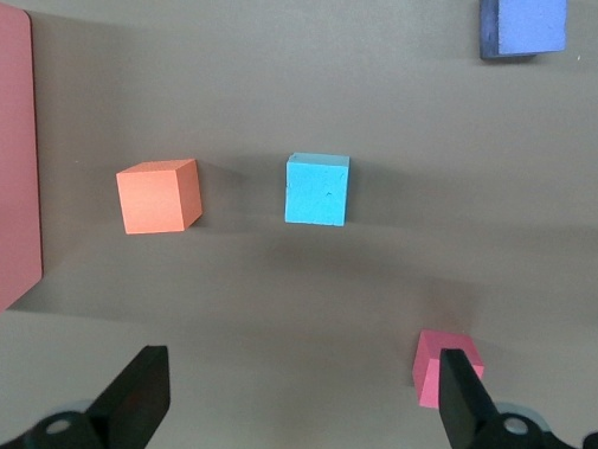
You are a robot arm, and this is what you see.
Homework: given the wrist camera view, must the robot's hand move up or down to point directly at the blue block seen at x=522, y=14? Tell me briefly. Up, in the camera frame.
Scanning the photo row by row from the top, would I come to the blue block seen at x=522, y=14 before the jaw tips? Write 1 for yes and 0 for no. 1.
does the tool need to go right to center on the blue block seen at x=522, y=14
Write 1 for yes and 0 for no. 1
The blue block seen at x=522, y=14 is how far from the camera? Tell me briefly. 0.399 m or so.
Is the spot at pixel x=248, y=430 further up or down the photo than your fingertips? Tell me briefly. In the photo, the spot at pixel x=248, y=430 appears further down.
